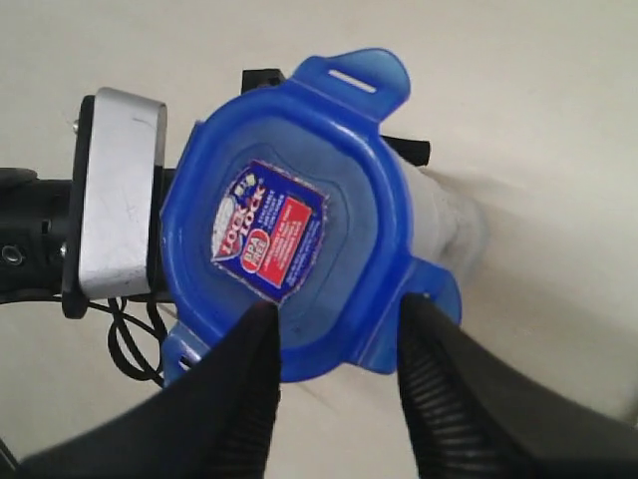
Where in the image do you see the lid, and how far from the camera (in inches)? column 289, row 210, 6 inches
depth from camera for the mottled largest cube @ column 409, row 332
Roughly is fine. This photo doesn't show any mottled largest cube.
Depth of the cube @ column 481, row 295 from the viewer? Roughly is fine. I can't answer that: there isn't a cube in the photo.
